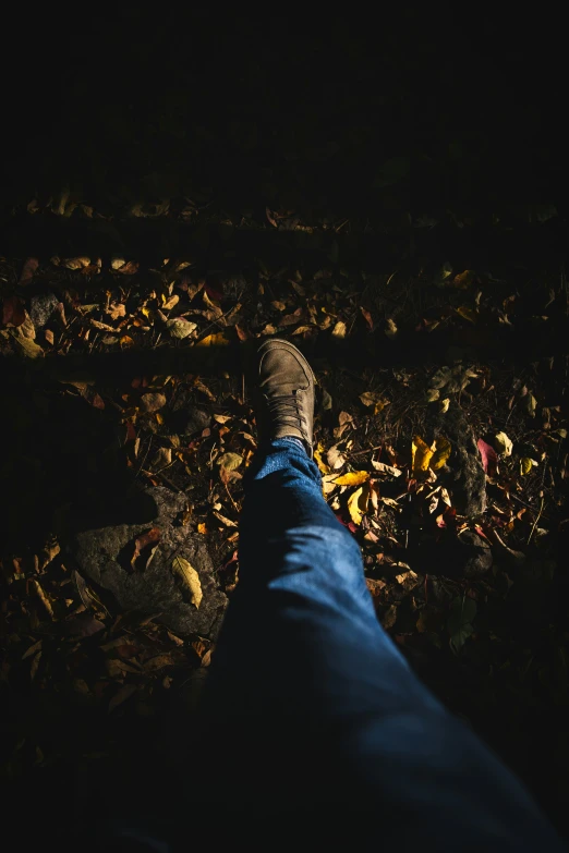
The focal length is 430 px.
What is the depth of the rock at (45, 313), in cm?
215.4
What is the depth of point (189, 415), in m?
2.121
